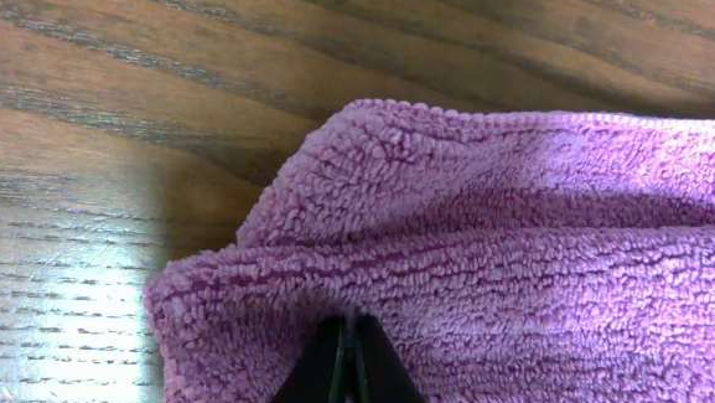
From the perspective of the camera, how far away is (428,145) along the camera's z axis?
8.4 cm

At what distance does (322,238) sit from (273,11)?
50 mm

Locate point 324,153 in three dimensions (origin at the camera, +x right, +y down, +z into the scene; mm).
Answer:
(-7, -10, 80)

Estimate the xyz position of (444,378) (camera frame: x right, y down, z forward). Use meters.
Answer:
(0.020, 0.042, 0.096)

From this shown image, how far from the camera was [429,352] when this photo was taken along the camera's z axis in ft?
0.308

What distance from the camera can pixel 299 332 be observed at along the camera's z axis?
8.6 cm

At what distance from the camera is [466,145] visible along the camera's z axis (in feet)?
0.288

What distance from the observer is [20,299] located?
81 mm

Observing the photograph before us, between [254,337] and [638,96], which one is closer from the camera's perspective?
[254,337]

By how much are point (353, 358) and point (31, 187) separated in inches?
2.91

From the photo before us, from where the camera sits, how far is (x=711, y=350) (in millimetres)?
111

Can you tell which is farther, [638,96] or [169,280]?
[638,96]

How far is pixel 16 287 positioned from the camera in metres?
0.081

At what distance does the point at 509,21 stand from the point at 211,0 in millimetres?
71

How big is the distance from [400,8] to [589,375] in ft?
0.337

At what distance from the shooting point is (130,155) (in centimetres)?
8.3

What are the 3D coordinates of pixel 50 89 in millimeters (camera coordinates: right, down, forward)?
(-61, -22, 77)

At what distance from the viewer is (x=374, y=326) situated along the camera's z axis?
0.085 m

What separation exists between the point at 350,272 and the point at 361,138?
0.028 meters

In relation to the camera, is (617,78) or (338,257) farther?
(617,78)

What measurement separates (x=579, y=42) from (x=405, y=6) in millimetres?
49
